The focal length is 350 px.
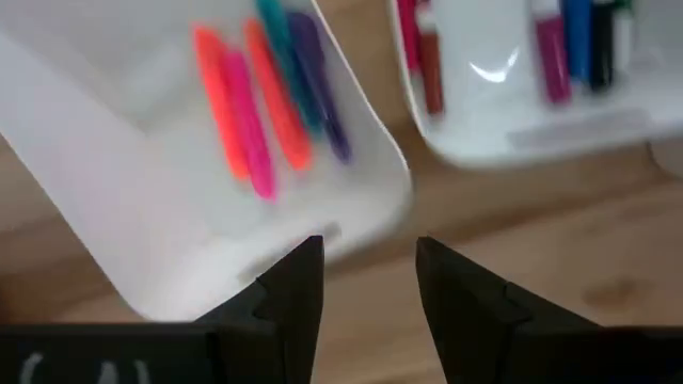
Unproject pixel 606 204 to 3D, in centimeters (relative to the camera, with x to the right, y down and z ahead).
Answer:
(16.6, 0.5, 21.6)

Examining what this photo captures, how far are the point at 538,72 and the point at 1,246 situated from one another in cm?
37.1

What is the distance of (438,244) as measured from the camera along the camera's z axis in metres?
0.100

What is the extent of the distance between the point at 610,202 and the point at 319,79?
0.196 metres

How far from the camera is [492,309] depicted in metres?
0.064

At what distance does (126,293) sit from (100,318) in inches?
5.40

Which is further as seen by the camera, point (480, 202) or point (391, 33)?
point (480, 202)

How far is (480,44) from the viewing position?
0.193 meters

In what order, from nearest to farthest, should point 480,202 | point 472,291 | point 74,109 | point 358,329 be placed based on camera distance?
point 472,291 → point 74,109 → point 480,202 → point 358,329

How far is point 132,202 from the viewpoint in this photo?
6.87 inches

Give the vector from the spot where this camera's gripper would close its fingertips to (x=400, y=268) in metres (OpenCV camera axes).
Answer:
(0.028, 0.030, 0.123)

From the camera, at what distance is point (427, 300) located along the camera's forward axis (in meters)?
0.094

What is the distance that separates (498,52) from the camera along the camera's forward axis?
0.635 feet

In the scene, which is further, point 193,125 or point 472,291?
point 193,125

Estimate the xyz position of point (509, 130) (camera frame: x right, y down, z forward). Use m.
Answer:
(0.098, -0.039, 0.204)

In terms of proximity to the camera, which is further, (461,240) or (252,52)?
(461,240)

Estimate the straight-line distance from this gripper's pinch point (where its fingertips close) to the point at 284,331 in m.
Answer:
0.056

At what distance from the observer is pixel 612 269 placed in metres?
0.226

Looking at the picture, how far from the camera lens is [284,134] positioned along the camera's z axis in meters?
0.207

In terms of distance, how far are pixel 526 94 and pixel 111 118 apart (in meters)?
0.236

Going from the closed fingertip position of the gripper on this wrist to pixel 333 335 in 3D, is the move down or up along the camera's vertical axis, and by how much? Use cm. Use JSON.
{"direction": "down", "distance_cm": 8.1}

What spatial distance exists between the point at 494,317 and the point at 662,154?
223mm

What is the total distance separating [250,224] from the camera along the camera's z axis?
22.6 cm

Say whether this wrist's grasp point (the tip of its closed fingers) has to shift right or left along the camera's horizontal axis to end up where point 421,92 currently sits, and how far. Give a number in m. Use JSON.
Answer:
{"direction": "right", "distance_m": 0.033}

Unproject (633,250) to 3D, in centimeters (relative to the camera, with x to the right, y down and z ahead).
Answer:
(18.8, 3.5, 22.2)

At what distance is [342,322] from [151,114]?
0.605 feet

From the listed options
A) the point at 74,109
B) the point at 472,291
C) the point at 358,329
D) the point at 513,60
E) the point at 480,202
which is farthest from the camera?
the point at 358,329
